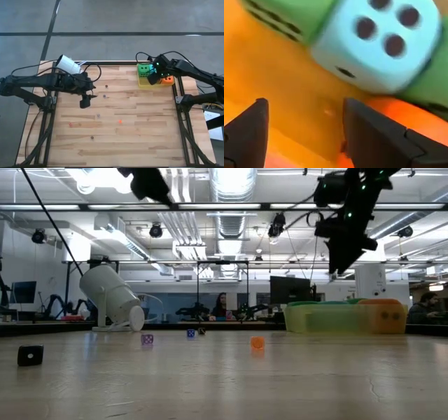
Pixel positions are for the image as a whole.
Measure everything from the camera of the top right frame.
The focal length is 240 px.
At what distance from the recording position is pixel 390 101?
8.27 inches

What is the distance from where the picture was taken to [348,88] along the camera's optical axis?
26.2cm

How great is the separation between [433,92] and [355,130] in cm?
11.8

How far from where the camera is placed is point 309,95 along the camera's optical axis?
0.826 feet

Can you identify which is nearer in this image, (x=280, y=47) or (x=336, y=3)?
(x=336, y=3)

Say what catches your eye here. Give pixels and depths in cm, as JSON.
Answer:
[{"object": "orange die", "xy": [426, 124], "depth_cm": 19.5}, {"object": "teal die", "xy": [382, 27], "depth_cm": 18.6}]

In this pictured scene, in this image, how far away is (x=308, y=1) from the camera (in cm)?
17.4

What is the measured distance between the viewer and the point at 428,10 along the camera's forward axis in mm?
195

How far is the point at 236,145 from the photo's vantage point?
0.203 ft

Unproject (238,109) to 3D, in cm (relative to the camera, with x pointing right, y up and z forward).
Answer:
(-9.9, -2.7, 23.3)

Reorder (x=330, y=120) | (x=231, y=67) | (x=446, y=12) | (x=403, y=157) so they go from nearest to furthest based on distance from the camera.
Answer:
1. (x=403, y=157)
2. (x=446, y=12)
3. (x=231, y=67)
4. (x=330, y=120)

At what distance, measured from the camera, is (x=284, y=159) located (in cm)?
24.4

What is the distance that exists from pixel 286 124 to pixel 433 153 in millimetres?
195

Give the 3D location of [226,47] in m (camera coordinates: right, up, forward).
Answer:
(-0.113, 0.037, 0.233)

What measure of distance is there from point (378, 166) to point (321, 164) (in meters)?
0.174

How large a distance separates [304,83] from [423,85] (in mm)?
111

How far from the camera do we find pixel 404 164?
0.216 ft

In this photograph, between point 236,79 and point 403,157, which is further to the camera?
point 236,79
